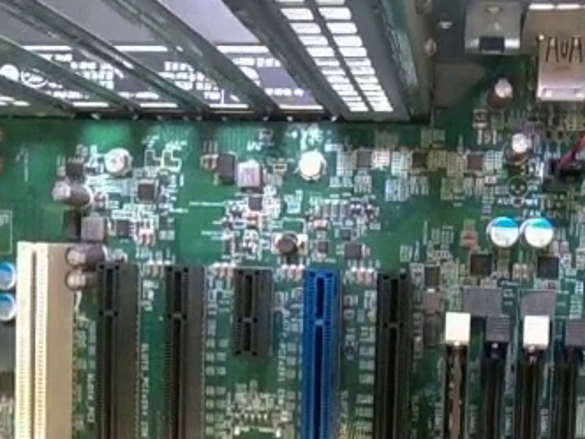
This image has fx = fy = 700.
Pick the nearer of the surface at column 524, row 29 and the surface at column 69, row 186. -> The surface at column 524, row 29 is nearer.
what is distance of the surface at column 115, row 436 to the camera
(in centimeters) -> I'd say 20.5 cm.
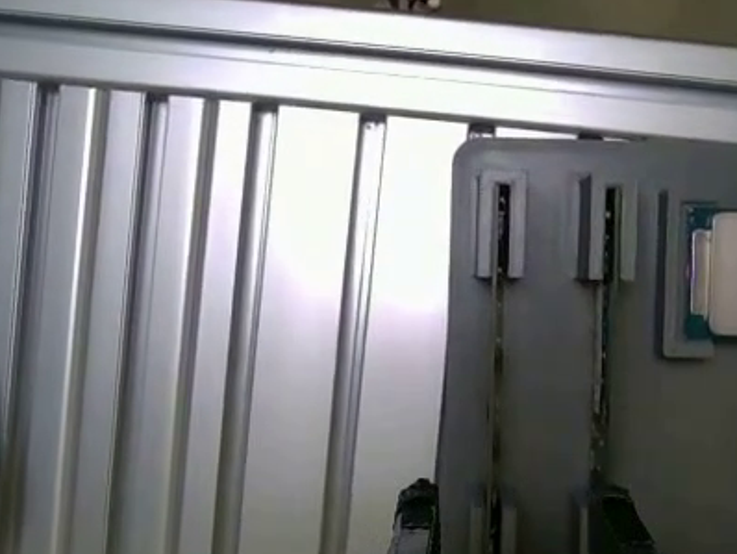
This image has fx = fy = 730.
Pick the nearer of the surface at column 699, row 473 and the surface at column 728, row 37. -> The surface at column 699, row 473 is nearer.
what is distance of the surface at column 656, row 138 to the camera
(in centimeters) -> I'd say 25.3 cm.
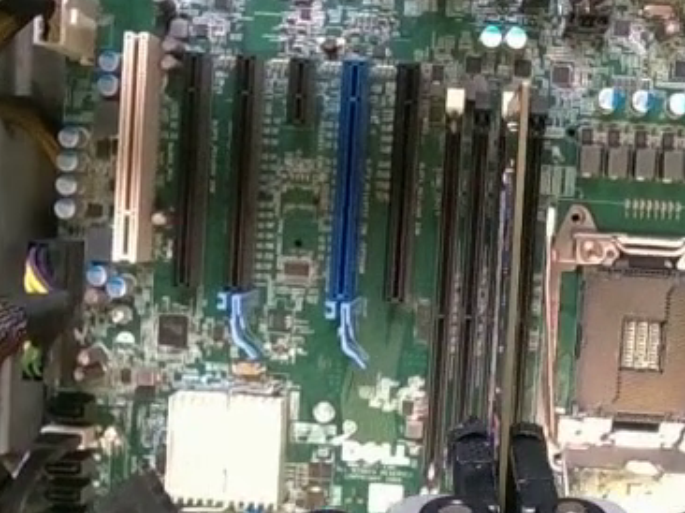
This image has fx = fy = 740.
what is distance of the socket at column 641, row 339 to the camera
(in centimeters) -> I'd say 27.0 cm.
